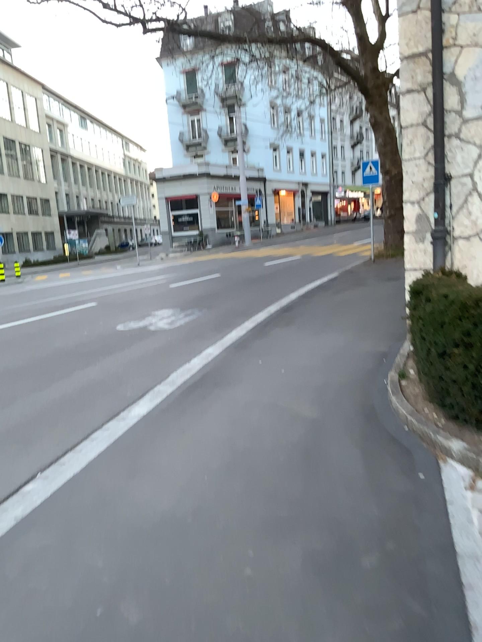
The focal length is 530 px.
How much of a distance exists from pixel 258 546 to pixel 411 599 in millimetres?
753

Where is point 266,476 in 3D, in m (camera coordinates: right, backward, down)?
(0.16, -3.27, 1.00)

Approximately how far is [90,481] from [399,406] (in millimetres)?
2239

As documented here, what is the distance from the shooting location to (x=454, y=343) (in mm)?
3297

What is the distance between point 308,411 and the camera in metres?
4.28

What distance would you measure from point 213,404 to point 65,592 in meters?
2.47

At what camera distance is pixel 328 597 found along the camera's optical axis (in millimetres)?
2160

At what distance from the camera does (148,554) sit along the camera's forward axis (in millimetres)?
2615

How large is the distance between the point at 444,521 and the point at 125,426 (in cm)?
281

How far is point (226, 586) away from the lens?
2.30m

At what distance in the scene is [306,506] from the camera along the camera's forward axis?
9.40 ft

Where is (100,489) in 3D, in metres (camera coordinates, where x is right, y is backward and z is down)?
(-0.89, -3.40, 1.12)

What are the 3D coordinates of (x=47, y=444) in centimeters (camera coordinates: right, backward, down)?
(-158, -438, 107)

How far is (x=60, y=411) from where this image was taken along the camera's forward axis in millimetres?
4949

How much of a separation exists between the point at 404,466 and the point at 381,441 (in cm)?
38

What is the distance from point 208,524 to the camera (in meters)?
2.82

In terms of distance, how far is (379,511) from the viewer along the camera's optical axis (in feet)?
8.94
